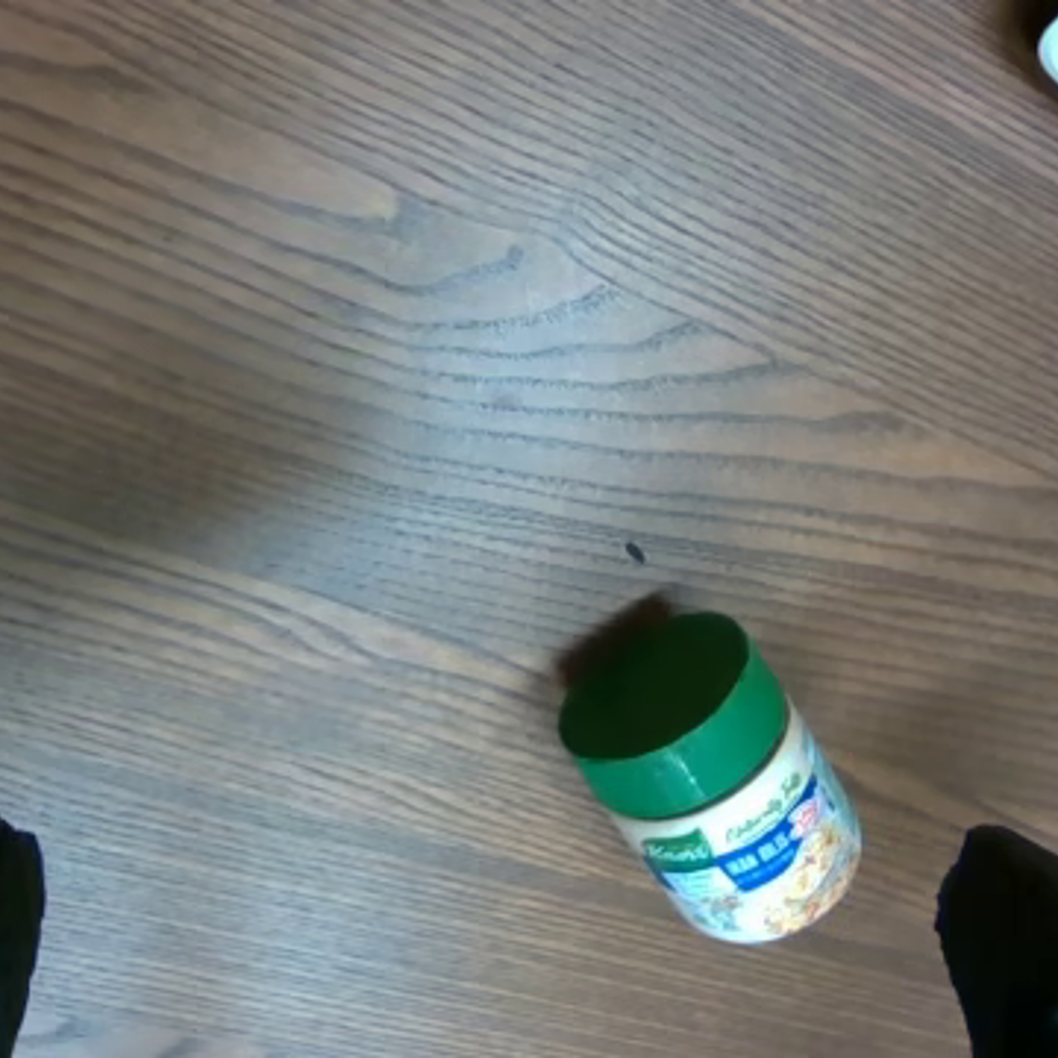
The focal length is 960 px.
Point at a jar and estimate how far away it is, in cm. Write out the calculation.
Location: (686, 733)
Opposite edges: (624, 641), (806, 925)
Apparent size = √((806 - 624)² + (925 - 641)²) = 337 px
True size ≈ 10.2 cm
Distance = focal length × true size / apparent size = 960 × 10.2 / 337 = 29.1 cm
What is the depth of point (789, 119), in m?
0.297
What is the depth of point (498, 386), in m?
0.296
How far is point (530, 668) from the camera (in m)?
0.320
